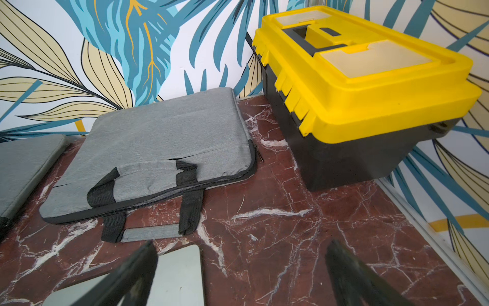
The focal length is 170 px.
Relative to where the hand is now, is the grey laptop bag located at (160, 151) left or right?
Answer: left
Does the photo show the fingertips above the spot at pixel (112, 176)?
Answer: No.
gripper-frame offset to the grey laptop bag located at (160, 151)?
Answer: 6.9 inches to the left / 3.1 inches down / 10.5 inches forward.
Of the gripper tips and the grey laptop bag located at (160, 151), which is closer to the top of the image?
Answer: The grey laptop bag located at (160, 151).
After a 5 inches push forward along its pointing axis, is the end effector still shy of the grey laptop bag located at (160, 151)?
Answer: Yes.
